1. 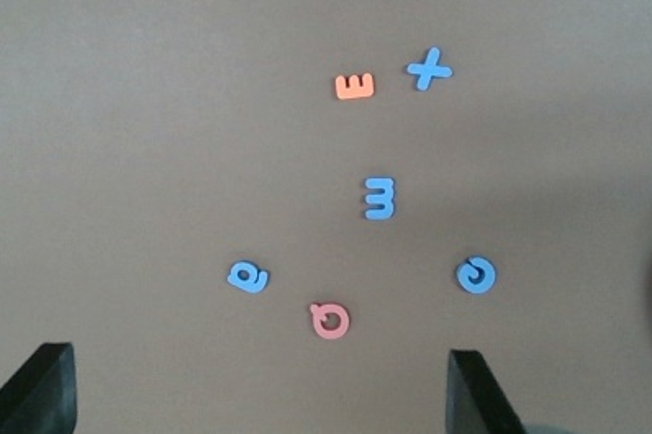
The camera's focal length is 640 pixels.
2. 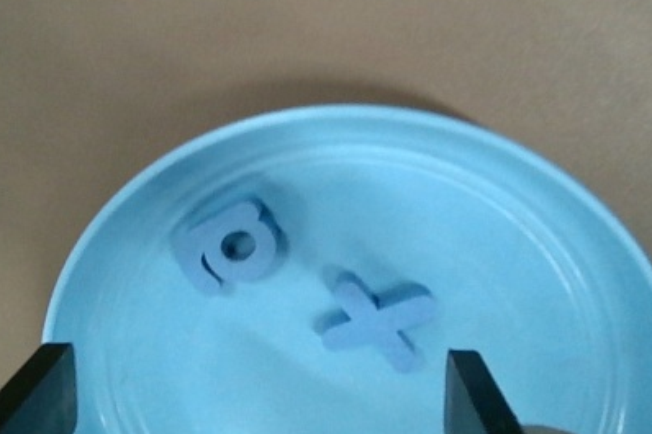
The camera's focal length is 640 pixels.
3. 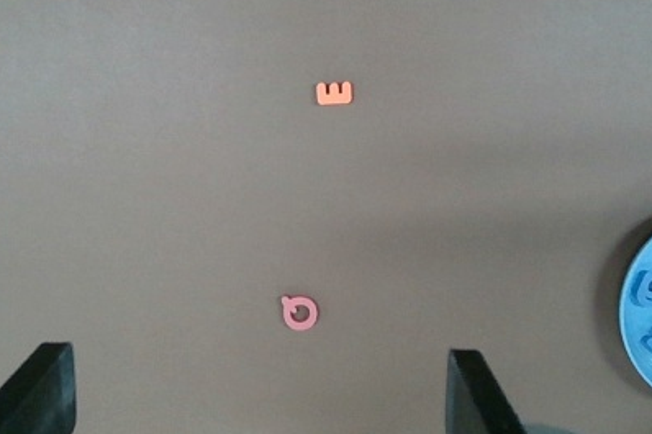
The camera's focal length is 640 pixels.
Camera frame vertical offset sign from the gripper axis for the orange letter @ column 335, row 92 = Up
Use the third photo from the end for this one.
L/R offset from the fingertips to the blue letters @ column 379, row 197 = 79 mm to the right
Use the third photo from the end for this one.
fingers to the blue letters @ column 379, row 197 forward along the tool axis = 401 mm
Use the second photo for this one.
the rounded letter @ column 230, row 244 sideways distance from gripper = 13 mm to the left
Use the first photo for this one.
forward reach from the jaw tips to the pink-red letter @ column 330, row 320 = 403 mm
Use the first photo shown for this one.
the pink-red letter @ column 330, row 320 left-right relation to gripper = Right
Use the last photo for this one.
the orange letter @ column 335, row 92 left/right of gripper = Right
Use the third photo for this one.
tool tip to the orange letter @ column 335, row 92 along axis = 439 mm
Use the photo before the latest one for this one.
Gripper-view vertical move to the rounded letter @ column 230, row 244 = Up
